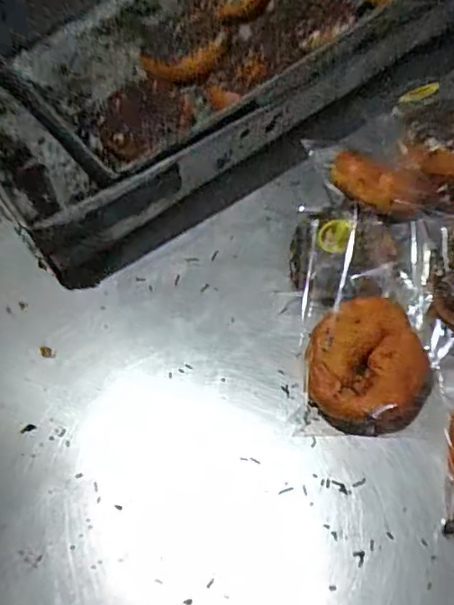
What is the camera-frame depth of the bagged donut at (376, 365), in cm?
45.1
